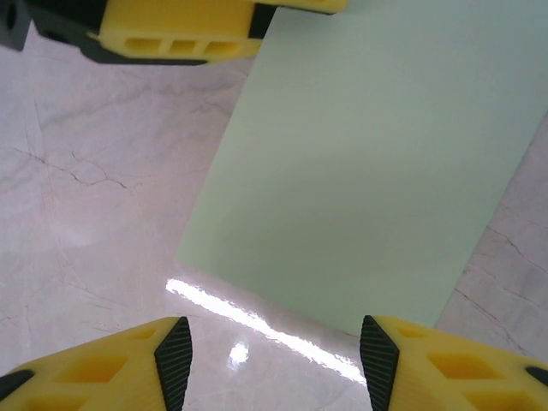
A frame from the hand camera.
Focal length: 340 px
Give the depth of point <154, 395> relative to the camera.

Approximately 6.8 centimeters

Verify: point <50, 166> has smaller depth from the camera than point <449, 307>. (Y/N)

N

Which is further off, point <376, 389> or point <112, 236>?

Point <112, 236>

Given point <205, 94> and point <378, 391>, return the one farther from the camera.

Point <205, 94>

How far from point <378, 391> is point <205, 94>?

Approximately 12.6 centimeters

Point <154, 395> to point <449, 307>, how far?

Approximately 10.2 centimeters

